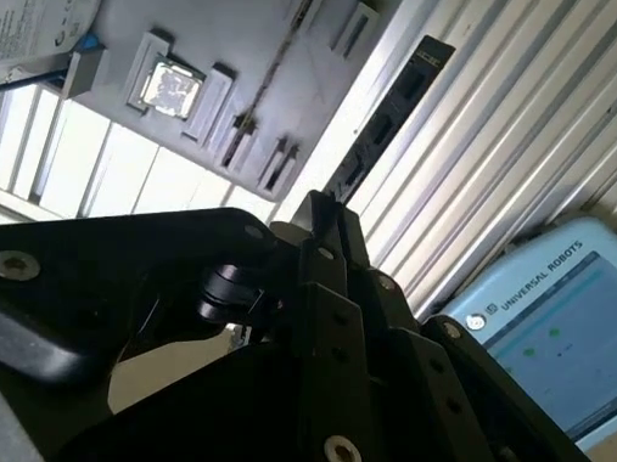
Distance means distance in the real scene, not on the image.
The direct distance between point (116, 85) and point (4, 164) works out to 0.12 m.
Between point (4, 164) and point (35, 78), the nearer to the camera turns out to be point (35, 78).
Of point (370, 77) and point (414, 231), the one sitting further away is point (414, 231).
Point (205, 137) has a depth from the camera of 0.35 m.
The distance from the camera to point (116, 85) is 0.34 m.
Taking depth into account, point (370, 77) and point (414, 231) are 0.13 m apart.
